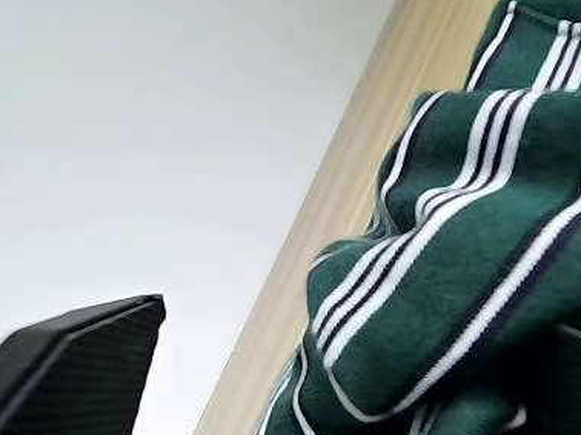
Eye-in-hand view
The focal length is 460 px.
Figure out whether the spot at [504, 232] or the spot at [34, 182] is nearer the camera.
The spot at [504, 232].
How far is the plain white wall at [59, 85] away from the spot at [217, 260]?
About 28.6 cm.
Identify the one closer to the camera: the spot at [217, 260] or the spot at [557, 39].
The spot at [557, 39].
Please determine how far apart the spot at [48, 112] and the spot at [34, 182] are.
About 8.6 cm.
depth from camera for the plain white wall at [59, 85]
About 60.6 cm.
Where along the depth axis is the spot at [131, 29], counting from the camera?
About 63.3 cm.
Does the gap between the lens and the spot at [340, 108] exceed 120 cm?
No.
